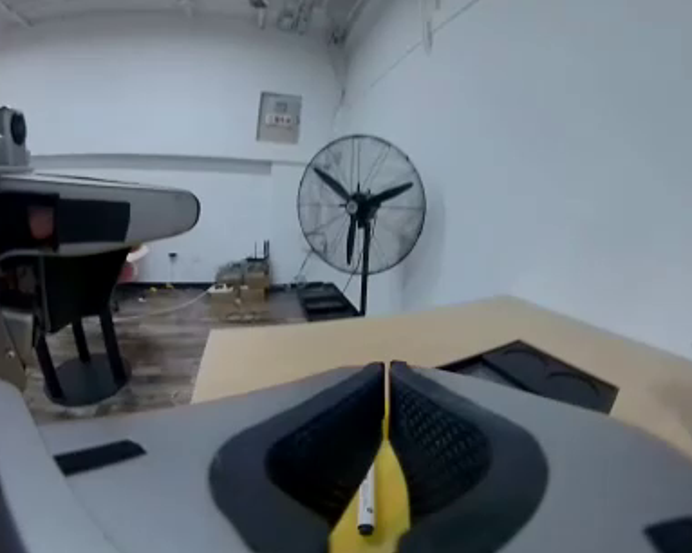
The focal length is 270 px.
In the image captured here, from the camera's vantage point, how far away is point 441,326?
0.688 m

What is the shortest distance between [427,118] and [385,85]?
685mm

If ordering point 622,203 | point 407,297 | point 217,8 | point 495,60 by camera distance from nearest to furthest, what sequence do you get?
point 622,203, point 495,60, point 407,297, point 217,8

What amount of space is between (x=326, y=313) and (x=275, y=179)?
150.6 cm

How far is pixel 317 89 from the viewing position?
2572 mm

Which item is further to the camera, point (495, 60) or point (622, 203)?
point (495, 60)

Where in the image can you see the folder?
(389, 485)

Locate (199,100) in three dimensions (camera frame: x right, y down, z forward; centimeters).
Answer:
(-155.6, -170.1, 230.5)

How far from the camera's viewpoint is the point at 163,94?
2182 mm

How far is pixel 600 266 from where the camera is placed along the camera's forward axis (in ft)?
1.920

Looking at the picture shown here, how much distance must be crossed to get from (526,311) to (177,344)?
210.1cm

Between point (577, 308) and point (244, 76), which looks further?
point (244, 76)

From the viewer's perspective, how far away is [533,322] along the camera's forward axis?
67.6 cm

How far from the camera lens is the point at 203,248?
279.7cm

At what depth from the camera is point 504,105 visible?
2.665 ft

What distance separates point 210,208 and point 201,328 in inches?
50.03

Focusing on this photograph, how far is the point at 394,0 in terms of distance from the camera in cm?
144.1

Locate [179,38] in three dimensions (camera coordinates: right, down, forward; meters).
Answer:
(-1.849, -2.323, 2.017)
